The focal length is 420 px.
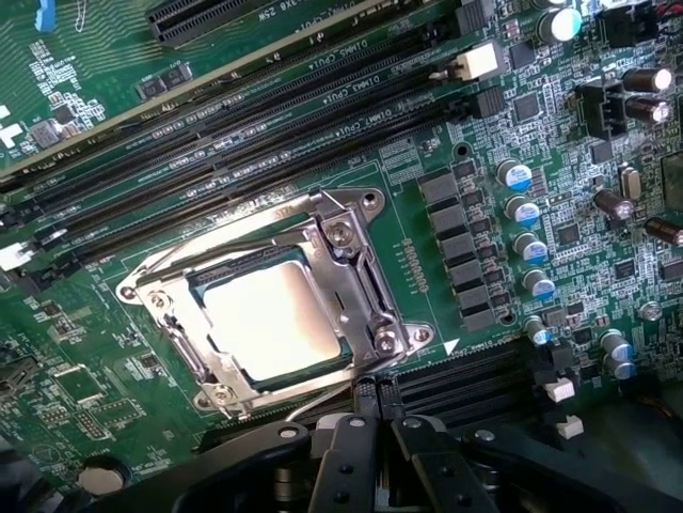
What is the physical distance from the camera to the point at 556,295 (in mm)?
151

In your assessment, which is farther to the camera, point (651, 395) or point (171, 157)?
point (651, 395)

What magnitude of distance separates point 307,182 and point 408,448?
0.082 m

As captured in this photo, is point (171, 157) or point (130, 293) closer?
point (171, 157)

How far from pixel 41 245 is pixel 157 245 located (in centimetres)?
3.4

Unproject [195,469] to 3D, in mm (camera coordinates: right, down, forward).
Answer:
(-28, 41, 82)

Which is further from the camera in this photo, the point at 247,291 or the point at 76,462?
the point at 76,462

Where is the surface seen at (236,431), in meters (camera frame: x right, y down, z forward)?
(-0.045, 0.073, 0.179)

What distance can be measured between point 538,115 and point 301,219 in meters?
0.079

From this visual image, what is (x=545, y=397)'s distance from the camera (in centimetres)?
15.2

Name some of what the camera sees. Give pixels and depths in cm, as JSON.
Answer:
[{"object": "green circuit board", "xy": [107, 53], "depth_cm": 12.0}, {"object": "cpu", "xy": [275, 321], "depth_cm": 14.7}]

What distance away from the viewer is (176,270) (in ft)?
0.473

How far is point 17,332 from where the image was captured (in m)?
0.161

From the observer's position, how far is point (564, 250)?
144 mm

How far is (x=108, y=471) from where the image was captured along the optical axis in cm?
18.7

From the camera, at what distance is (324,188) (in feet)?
0.442

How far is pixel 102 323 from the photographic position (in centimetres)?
15.9

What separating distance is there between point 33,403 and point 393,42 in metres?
0.199
